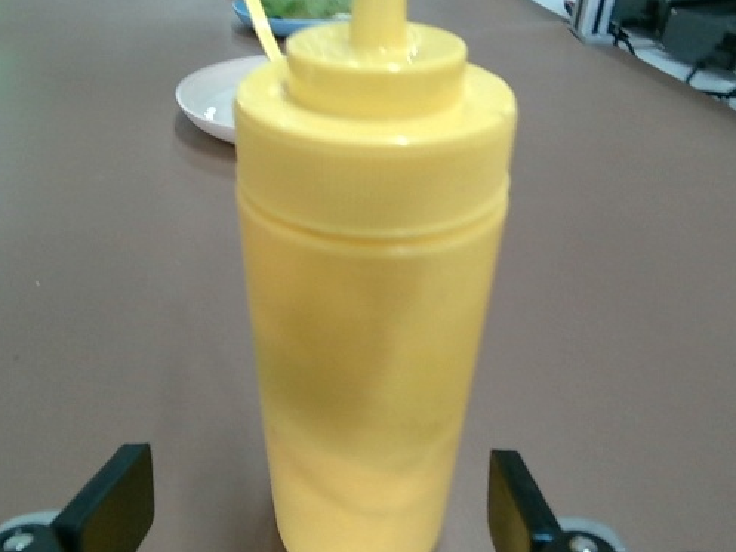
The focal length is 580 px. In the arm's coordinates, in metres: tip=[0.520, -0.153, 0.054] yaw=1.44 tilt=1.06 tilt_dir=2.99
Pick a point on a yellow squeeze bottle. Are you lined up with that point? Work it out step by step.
Yellow squeeze bottle: pixel (375, 298)
Where the gripper would land if it went straight down: (325, 462)
Offset right in the image ≈ 0.012 m
Offset up in the image ≈ -0.008 m (measured parallel to the ground, though from here the point appears above the landing spot)
Image right, in the arm's axes = (cos(yaw), sin(yaw)) = (cos(1.44), sin(1.44)) = (0.130, 0.991)
Image up, in the arm's axes = (-sin(yaw), cos(yaw)) = (-0.991, 0.130)
Move = offset right · image right + offset up · image up = 0.012 · (0.130, 0.991) + (-0.008) · (-0.991, 0.130) = (0.009, 0.011) m
Target = tip + move = (0.520, -0.153) + (0.009, 0.011) = (0.529, -0.142) m
Length of the move = √(0.009² + 0.011²) = 0.014 m
Lined up (within 0.02 m)? 0.014 < 0.02, so yes
